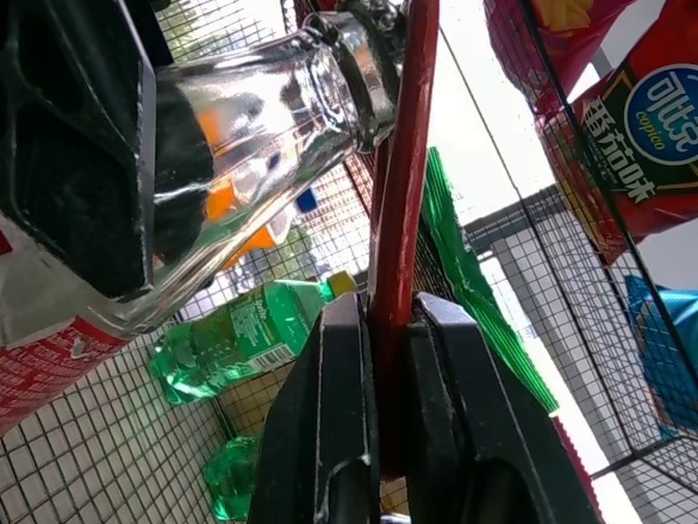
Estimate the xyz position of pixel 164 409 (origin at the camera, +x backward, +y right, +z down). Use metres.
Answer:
(-0.373, -0.148, 0.119)

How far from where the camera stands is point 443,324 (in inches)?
3.01

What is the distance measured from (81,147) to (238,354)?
31.3cm

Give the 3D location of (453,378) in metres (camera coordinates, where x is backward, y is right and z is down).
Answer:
(-0.068, 0.015, 0.017)

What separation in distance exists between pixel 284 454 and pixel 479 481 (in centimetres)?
2.5

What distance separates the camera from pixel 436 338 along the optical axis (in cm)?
7.6

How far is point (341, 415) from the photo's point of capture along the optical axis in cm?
6.2

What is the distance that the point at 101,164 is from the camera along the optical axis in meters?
0.063

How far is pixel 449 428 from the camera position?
2.50 inches

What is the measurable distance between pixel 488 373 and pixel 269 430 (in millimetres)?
32

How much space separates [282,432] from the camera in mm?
63

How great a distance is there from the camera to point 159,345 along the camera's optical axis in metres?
0.383

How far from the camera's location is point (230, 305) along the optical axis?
37.6 cm

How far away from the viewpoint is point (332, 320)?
0.077 meters

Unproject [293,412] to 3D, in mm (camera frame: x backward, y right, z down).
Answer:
(-66, -8, 21)
